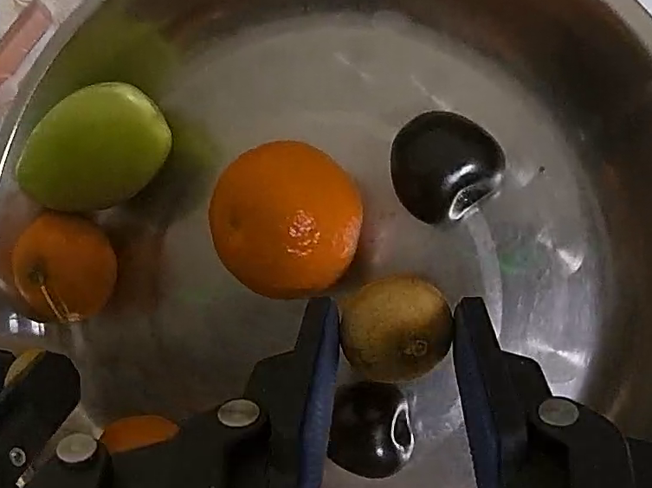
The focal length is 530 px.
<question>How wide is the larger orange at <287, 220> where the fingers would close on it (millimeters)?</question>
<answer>About 39 mm</answer>
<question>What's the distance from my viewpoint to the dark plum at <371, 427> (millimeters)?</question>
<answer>About 120 mm</answer>
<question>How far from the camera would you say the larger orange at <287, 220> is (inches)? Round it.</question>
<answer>About 5 in</answer>
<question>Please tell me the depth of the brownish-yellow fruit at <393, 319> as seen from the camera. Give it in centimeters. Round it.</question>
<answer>About 12 cm</answer>
